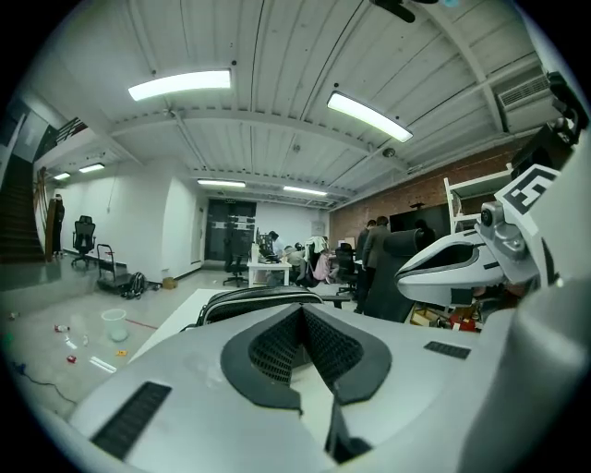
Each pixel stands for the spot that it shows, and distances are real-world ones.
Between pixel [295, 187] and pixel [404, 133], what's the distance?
I'd say 2.79 meters.
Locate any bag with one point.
[247, 297]
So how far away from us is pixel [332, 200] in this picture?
4.83 meters.
